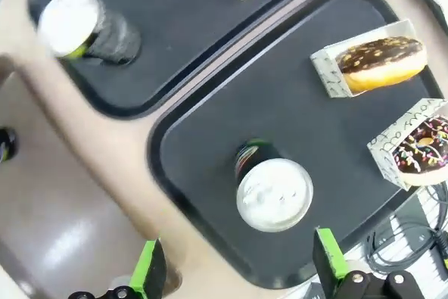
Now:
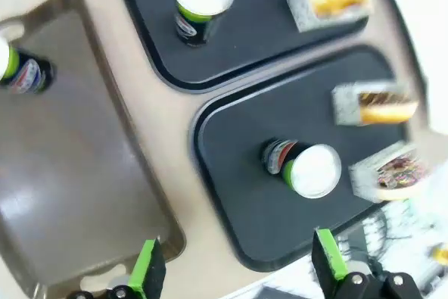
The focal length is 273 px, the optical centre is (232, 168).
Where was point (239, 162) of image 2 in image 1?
[216, 178]
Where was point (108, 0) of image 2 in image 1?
[36, 51]
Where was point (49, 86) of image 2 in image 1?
[16, 152]
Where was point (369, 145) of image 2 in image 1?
[386, 112]
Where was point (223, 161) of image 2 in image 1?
[197, 182]
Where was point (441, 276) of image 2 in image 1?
out of view
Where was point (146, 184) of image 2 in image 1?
[126, 223]
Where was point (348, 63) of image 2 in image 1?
[325, 13]
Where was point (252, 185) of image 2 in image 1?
hidden
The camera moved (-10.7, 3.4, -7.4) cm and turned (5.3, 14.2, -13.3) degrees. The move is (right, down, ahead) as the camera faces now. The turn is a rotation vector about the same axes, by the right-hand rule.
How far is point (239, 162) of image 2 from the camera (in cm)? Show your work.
Match in image 1: (216, 178)
Lens distortion: small
Corrected for the turn = (216, 178) rotated by (-5.3, -14.2, 13.3) degrees = (141, 192)
Disparity in x = 141 − 239 = -98 px
Pixels from centre = 141 − 232 = -91 px
Depth = (focal length × move right − pixels from centre × move ahead) ÷ disparity = (273 × (-10.7) − (-91) × (-7.4)) ÷ (-98) = (-2921.1 − 673.4) ÷ (-98) = -3594.5 ÷ (-98) = 36.7 cm
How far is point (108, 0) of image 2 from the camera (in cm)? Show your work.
Match in image 1: (36, 51)
Lens distortion: too large to triangulate
Estimated depth ≈ 28.9 cm
